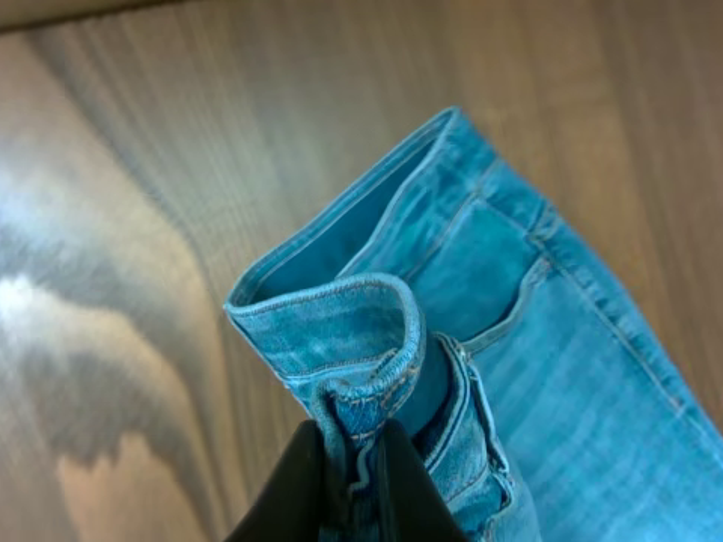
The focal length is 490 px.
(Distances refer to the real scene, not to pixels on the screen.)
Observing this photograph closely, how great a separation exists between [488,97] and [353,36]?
0.285 ft

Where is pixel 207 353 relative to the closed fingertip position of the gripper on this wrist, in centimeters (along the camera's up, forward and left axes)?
(-1.0, 16.5, 8.0)

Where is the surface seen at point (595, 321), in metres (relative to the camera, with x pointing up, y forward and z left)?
(-0.032, 0.313, -0.150)

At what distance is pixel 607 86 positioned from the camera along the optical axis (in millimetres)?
310

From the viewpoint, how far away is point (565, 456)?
31.2 cm

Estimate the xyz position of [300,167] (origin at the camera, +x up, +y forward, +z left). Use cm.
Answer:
(5.6, 26.8, 3.3)

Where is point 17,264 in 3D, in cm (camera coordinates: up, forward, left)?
(0.3, 23.8, 17.1)

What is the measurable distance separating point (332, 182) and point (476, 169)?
0.284 feet

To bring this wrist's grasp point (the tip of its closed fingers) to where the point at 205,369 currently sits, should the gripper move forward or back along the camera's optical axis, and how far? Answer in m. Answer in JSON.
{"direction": "forward", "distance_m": 0.165}

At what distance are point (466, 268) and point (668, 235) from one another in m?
0.15

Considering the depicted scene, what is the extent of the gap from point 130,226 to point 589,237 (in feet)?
0.89

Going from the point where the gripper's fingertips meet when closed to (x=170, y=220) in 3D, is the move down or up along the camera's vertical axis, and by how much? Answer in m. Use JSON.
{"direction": "up", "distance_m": 0.060}

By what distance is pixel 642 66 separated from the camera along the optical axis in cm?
31.6

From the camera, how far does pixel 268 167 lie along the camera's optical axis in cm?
26.4

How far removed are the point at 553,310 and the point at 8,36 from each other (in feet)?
1.09

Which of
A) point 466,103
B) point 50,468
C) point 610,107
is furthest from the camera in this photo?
point 610,107

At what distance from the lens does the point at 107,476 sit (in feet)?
0.82

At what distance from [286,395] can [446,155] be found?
164 mm

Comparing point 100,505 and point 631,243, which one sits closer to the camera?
point 100,505

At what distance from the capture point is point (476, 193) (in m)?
0.29

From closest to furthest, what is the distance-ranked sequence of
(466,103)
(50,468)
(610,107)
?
1. (50,468)
2. (466,103)
3. (610,107)

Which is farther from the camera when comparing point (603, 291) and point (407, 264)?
point (603, 291)

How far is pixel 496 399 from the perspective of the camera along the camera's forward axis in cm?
30.0

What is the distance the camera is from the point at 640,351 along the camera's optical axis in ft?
1.05

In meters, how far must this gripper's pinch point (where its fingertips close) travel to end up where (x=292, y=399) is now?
0.18

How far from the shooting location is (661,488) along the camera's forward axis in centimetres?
32.9
